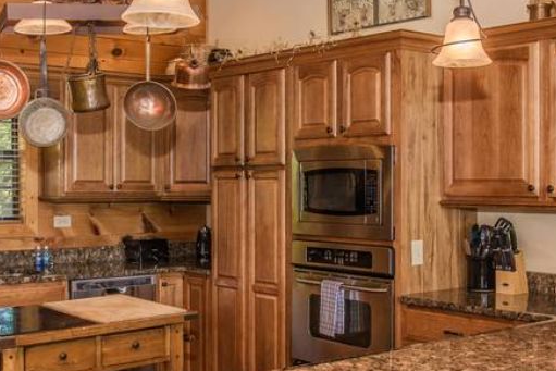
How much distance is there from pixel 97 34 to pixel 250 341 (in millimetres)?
2182

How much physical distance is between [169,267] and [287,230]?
118 centimetres

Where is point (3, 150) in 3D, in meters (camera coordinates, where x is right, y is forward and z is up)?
(-1.73, 5.36, 0.22)

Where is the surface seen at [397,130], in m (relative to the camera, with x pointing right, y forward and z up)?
(0.57, 4.10, 0.26)

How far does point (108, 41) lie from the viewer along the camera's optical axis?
5843 millimetres

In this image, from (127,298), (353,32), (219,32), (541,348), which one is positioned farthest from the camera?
(219,32)

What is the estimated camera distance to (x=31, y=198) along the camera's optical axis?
5387 mm

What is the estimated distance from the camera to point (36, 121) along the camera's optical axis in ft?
13.0

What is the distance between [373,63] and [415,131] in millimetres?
388

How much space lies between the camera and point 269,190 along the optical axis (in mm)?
4795

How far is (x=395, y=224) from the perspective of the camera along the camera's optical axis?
160 inches

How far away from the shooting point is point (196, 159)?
18.8ft

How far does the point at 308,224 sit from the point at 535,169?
123cm

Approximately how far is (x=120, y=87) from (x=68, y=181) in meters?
0.71

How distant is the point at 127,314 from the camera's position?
3.65 metres

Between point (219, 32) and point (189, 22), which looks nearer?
point (189, 22)

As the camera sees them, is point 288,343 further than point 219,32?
No

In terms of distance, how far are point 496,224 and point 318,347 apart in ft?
3.62

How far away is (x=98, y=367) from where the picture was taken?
346 cm

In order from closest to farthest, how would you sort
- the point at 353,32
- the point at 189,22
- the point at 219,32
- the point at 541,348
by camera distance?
the point at 541,348
the point at 189,22
the point at 353,32
the point at 219,32

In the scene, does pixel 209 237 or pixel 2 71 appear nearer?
pixel 2 71

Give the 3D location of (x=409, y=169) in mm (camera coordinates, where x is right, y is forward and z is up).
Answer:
(627, 4128, 77)

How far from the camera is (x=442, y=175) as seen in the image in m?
4.26
